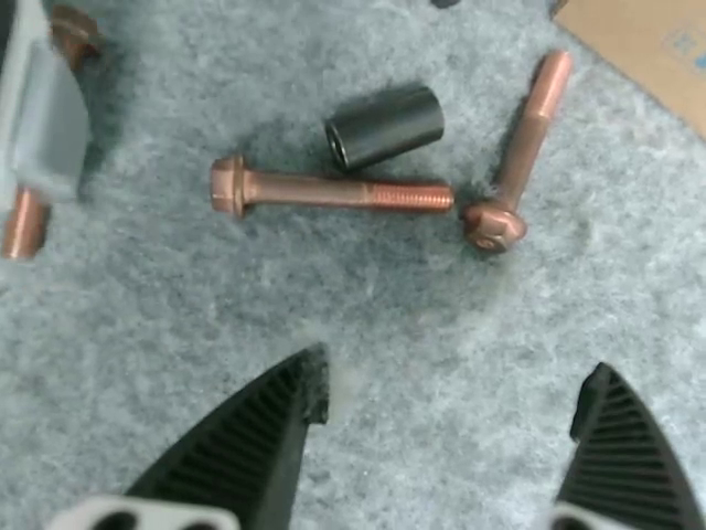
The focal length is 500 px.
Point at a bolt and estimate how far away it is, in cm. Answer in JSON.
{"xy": [331, 189], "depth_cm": 15.1}
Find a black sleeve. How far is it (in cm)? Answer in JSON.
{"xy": [386, 124], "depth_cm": 15.1}
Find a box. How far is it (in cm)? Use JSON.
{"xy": [651, 45], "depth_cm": 16.2}
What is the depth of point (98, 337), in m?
0.14
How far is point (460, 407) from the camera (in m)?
0.16
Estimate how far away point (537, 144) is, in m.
0.17
